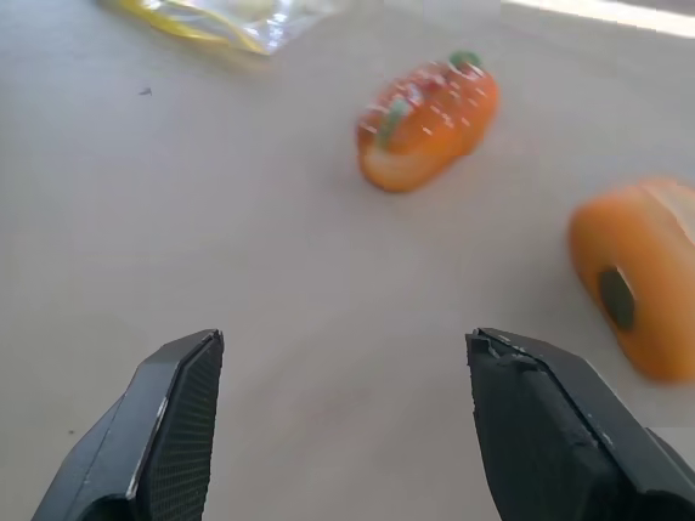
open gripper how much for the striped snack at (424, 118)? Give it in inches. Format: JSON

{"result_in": 1.7}

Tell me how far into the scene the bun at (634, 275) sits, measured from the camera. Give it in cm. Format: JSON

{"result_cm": 15.4}

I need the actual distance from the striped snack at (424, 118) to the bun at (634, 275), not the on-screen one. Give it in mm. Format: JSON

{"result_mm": 98}

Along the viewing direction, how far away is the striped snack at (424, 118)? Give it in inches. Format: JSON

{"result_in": 7.7}

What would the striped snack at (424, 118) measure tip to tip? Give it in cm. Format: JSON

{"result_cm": 7.3}

